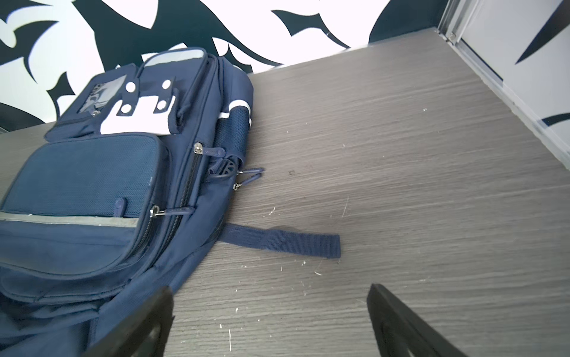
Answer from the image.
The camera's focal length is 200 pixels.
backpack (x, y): (92, 185)
